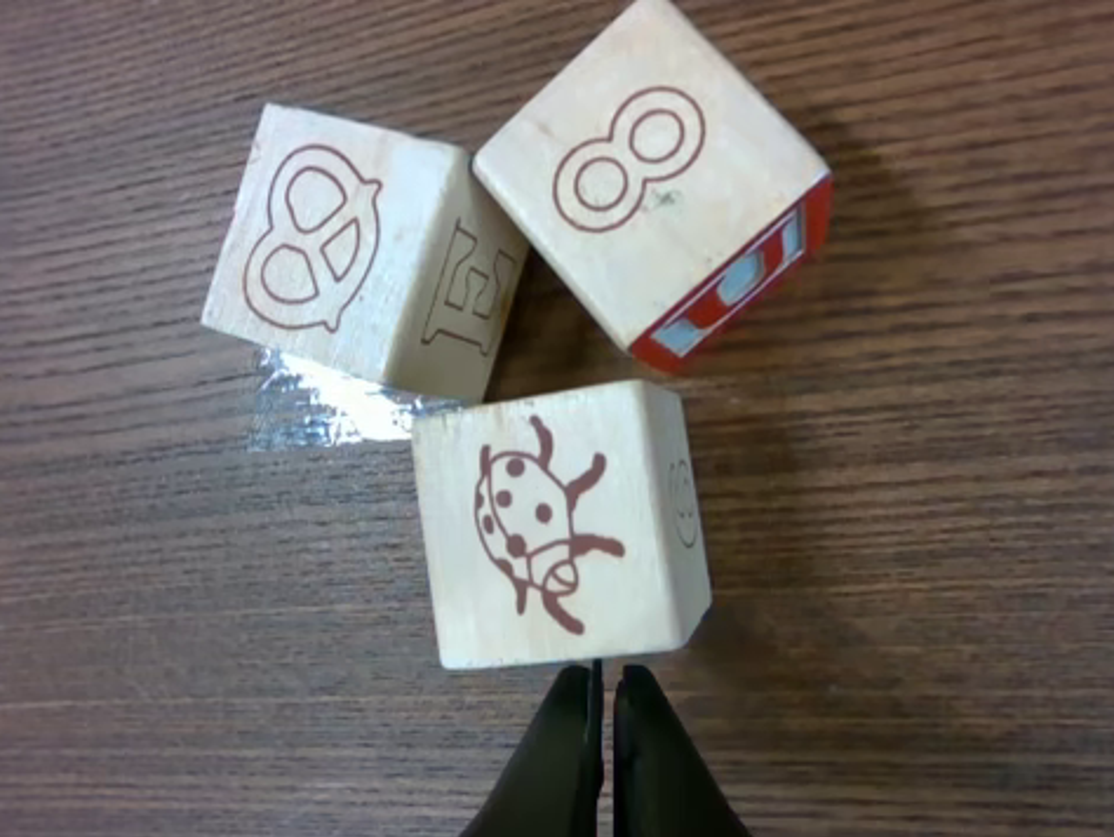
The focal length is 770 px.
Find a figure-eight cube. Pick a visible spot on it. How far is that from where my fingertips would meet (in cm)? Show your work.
Where the fingertips would meet: pixel (604, 701), depth ≈ 9.5 cm
Figure-eight cube: pixel (649, 175), depth ≈ 8.5 cm
Forward = object depth - fingertip depth = 8.5 - 9.5 = -1.0 cm
Right of the fingertips ≈ 0.5 cm
Down from the fingertips ≈ -6.2 cm
Total distance = √(forward² + right² + down²) = √((-1.0)² + 0.5² + (-6.2)²) = 6.3 cm
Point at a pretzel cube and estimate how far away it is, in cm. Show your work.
Location: (320, 236)
Edges: (233, 211), (512, 295)
Span in the image = √((512 - 233)² + (295 - 211)²) = 291 px
Real span ≈ 3.8 cm
Depth = focal length · real span / span in the image = 770 · 3.8 / 291 = 10.1 cm
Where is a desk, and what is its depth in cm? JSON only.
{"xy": [1084, 473], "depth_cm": 10.0}
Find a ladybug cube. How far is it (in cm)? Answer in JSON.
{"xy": [560, 530], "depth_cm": 8.5}
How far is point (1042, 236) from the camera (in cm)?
10.2
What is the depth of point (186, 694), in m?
0.132
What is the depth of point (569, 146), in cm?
8.8
